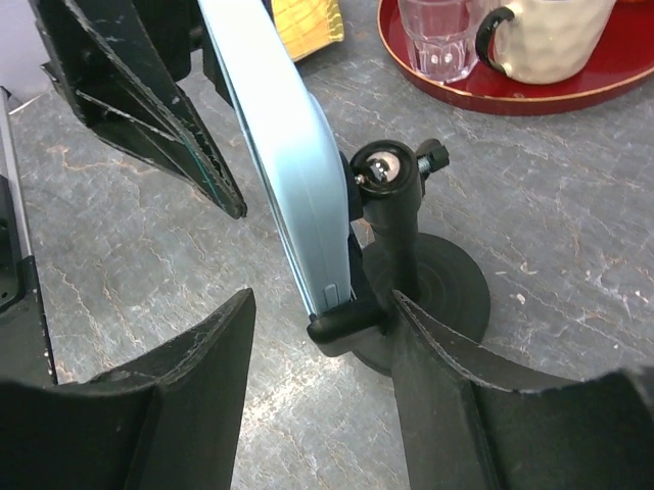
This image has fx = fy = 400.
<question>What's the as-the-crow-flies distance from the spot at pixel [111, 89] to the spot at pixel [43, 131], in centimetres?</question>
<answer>46.7</answer>
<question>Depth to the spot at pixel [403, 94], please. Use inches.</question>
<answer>16.0</answer>
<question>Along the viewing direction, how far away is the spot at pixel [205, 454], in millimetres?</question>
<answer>88</answer>
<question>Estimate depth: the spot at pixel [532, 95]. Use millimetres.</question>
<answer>361</answer>
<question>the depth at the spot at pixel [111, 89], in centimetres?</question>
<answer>16.5</answer>
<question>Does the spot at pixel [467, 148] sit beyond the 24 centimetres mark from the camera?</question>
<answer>yep</answer>
